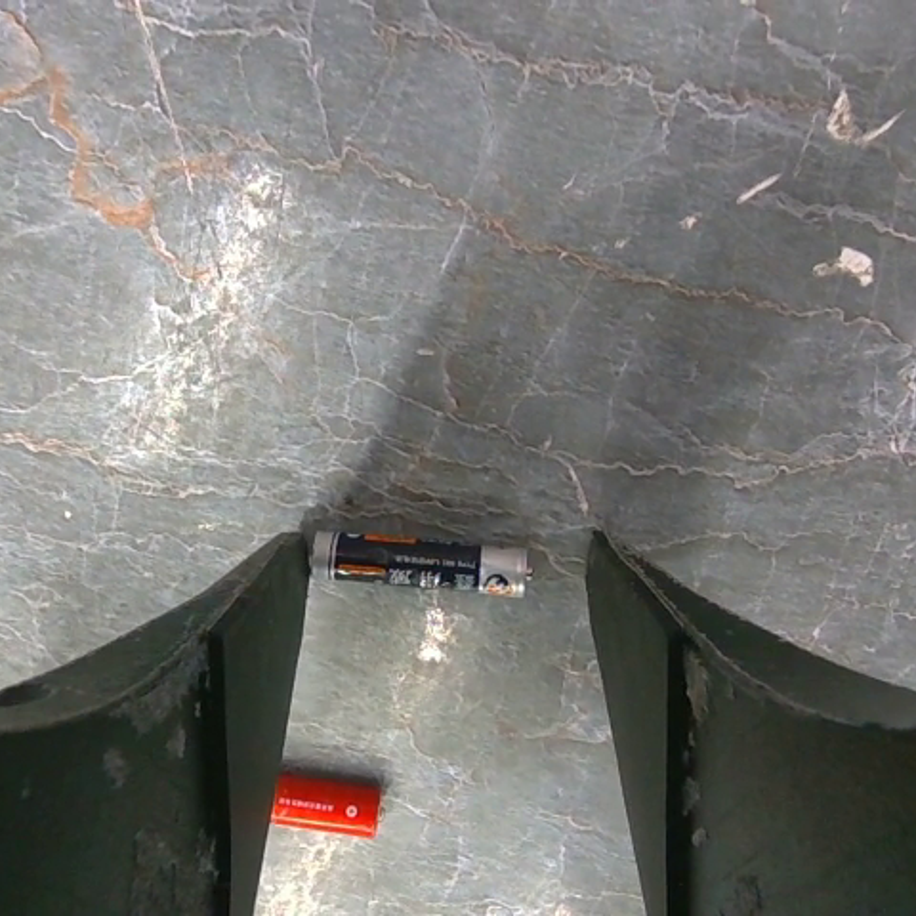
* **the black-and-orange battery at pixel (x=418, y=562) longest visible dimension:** 0.044 m
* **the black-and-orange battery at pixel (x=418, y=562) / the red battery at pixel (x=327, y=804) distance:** 0.062 m
